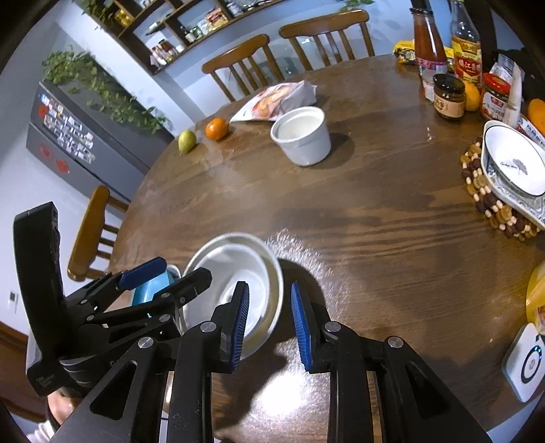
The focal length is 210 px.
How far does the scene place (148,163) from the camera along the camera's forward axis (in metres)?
1.234

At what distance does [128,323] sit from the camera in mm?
92

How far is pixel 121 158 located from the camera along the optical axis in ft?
3.448

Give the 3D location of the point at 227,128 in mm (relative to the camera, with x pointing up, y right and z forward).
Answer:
(263, -111, 474)

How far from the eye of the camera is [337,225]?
24.5cm

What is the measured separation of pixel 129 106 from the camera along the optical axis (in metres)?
1.002

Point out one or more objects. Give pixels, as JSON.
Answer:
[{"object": "beaded trivet", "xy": [484, 201]}, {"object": "patterned bowl", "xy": [514, 164]}]

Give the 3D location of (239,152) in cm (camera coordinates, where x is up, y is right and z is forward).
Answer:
(17.1, -6.7, 42.1)

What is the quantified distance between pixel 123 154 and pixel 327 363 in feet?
4.906

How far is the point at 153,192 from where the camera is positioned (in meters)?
0.568

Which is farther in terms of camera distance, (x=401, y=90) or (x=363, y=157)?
(x=401, y=90)

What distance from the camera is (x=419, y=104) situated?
26.0cm

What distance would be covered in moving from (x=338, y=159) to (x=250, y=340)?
0.266 metres

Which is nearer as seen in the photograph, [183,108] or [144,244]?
[144,244]

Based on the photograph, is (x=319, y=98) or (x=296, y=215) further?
(x=319, y=98)

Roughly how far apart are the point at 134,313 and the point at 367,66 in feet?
2.184

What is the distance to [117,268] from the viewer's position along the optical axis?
1.601 feet

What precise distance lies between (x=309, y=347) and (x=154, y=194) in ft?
2.044
